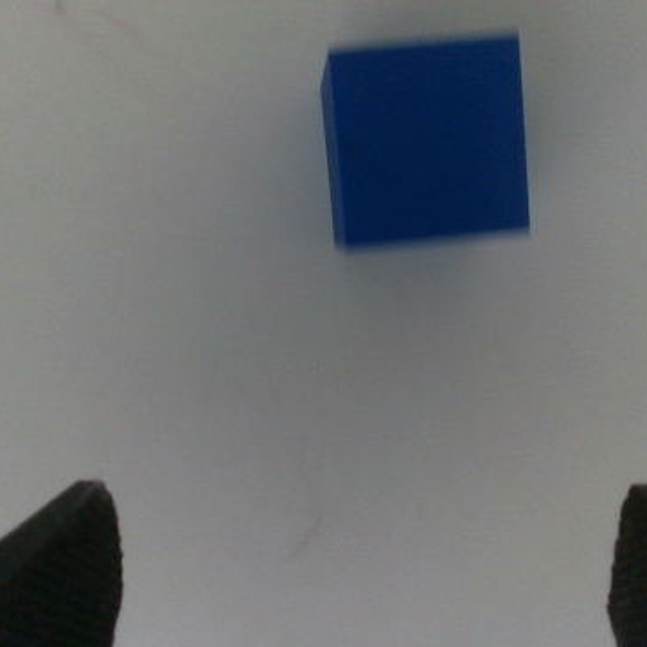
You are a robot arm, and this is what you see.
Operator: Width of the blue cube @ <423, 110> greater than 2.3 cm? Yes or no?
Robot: Yes.
